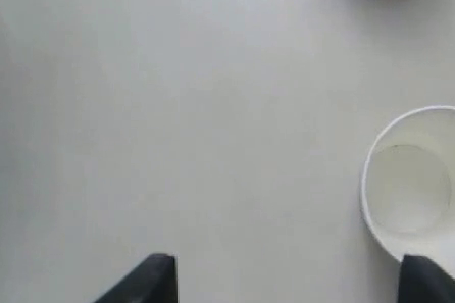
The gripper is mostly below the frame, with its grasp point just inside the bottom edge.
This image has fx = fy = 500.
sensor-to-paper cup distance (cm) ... 30
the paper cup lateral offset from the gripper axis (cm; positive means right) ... 9
